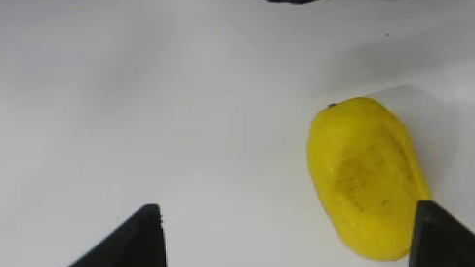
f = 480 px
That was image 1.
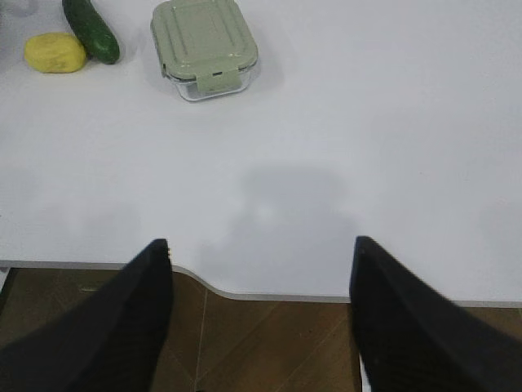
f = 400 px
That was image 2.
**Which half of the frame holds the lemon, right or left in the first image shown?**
right

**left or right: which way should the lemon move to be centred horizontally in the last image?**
right

